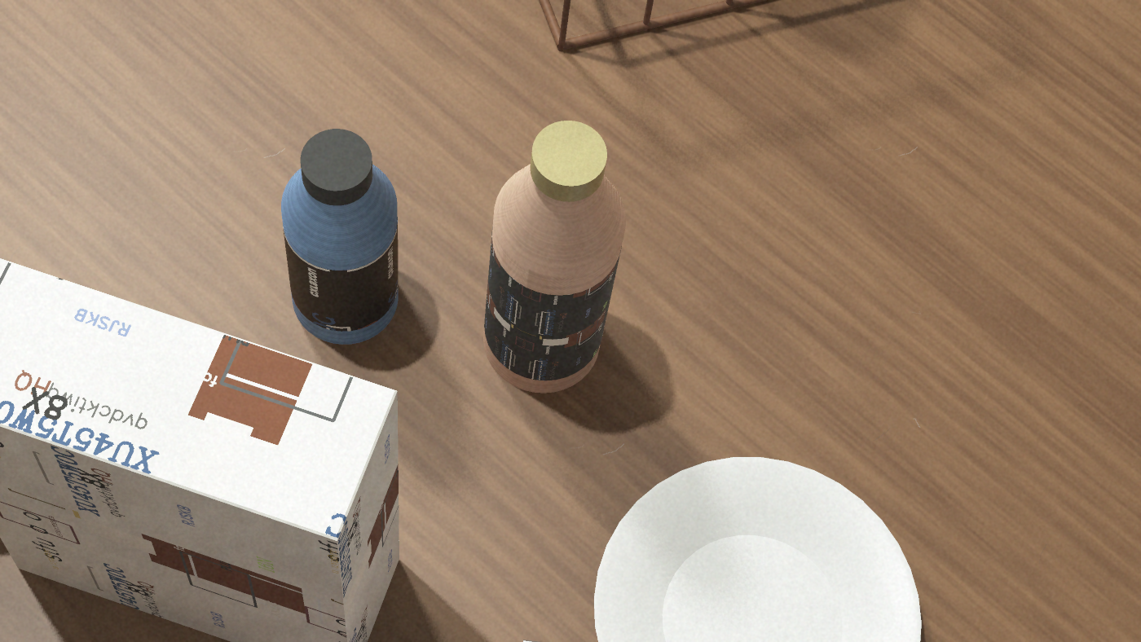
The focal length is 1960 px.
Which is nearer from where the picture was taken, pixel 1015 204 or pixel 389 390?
pixel 389 390

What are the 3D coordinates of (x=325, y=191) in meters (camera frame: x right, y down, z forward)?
(-0.102, -0.054, 0.817)

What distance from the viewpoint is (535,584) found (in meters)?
0.89

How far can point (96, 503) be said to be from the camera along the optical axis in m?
0.74

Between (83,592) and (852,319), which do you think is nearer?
(83,592)

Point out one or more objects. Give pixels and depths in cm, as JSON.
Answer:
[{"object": "bottle", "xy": [341, 239], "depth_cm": 84.2}]

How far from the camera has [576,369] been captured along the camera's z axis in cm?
91.4

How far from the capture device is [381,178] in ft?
2.80

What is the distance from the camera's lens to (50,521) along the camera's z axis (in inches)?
30.94

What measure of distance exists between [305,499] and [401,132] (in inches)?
13.06

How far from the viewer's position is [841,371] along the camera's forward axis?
0.94 meters

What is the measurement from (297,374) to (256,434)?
27 mm

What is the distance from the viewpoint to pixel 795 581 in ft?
2.93

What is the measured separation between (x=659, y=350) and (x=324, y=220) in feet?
0.62

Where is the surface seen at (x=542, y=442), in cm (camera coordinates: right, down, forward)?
(-1.3, 5.7, 91.7)

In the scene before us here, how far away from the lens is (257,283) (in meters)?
0.94

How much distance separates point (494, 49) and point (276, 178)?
13.3 centimetres

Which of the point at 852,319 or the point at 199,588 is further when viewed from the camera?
the point at 852,319
